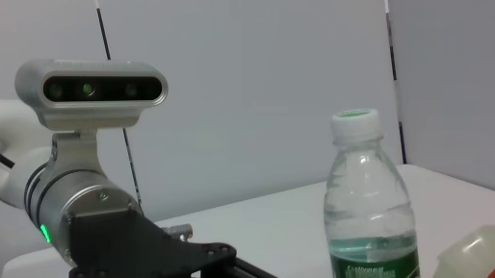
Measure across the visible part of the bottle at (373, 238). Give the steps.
Physical span: about 5.8 cm
Opposite edges: (327, 245), (415, 232)
Span in the image = sqrt((415 - 327)^2 + (245 - 232)^2) = 89 px
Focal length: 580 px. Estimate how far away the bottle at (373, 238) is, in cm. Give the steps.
Distance = focal length * physical span / span in the image = 580 * 5.8 / 89 = 37.8 cm
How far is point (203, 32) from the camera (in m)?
0.792
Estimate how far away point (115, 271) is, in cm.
27.5
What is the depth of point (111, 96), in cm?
33.3
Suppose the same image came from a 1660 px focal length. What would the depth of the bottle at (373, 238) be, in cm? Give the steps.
Distance = focal length * physical span / span in the image = 1660 * 5.8 / 89 = 108.2 cm
